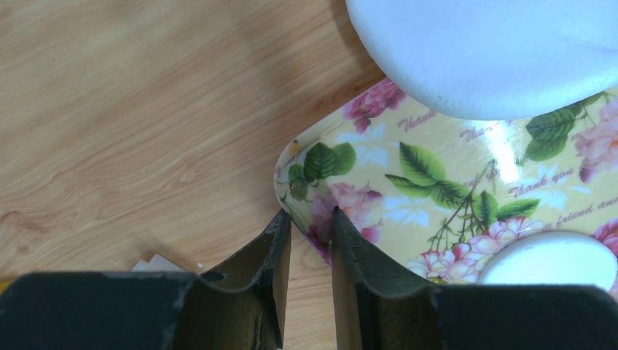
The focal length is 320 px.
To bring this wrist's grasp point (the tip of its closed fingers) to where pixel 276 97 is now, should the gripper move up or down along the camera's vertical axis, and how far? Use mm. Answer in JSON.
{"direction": "up", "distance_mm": 51}

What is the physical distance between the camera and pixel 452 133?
130 mm

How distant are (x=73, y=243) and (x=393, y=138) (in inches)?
7.08

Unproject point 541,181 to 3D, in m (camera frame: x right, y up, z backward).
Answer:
(0.098, -0.001, -0.134)

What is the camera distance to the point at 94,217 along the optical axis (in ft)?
0.541

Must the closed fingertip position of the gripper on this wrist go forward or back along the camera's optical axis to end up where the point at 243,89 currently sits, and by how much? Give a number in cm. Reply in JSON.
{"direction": "back", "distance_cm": 1.9}

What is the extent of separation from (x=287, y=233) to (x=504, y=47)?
0.295 feet

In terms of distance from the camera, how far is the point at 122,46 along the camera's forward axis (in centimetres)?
12.5

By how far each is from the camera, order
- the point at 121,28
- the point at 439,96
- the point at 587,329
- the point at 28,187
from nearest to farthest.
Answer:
the point at 587,329 < the point at 439,96 < the point at 121,28 < the point at 28,187

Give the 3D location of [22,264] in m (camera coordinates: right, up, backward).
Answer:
(-0.172, -0.051, -0.183)

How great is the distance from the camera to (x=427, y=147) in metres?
0.133

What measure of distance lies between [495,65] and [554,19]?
21 mm

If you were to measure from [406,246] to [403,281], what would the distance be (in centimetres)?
8.8

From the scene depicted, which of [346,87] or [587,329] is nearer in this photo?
[587,329]

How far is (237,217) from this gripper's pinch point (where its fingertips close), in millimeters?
39

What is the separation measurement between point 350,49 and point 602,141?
10.8 cm

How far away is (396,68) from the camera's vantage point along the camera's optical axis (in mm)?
97

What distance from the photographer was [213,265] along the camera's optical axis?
17.4 cm

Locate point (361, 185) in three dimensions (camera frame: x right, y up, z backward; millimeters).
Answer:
(21, -3, -143)

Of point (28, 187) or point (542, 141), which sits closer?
point (542, 141)

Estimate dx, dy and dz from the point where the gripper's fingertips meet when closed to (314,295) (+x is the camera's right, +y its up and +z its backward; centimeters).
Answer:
(0.1, -4.9, -3.0)

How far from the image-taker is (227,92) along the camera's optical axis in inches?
5.17

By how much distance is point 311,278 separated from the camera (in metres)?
0.174

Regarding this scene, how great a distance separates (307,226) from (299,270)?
38 mm

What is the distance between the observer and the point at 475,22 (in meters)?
0.091

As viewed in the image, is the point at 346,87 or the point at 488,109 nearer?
the point at 488,109

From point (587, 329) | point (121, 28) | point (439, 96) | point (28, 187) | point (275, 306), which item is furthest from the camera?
point (28, 187)
